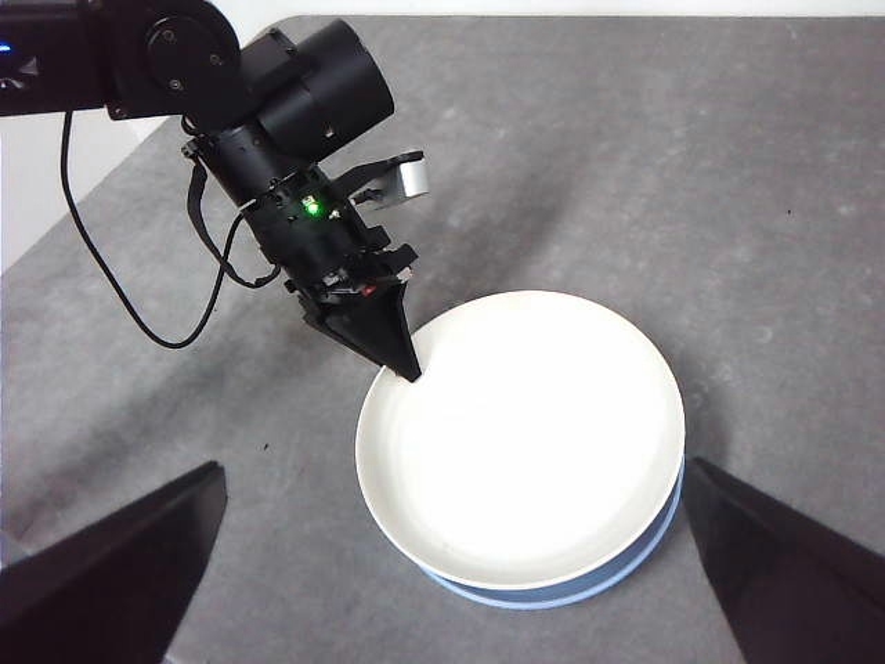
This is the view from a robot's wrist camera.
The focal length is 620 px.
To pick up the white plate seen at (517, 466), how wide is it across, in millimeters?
roughly 195 millimeters
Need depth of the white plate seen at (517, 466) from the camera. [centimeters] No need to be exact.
39 centimeters or so.
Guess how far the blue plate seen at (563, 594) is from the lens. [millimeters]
Estimated at 350 millimeters.
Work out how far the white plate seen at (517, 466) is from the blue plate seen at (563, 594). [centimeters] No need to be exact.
It comes to 8 centimeters.
